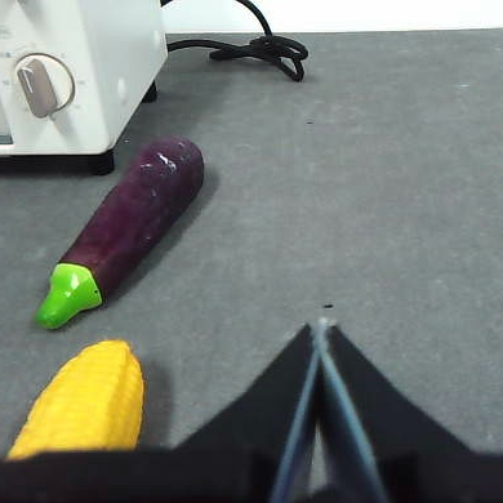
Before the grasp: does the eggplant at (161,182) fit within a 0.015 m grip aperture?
No

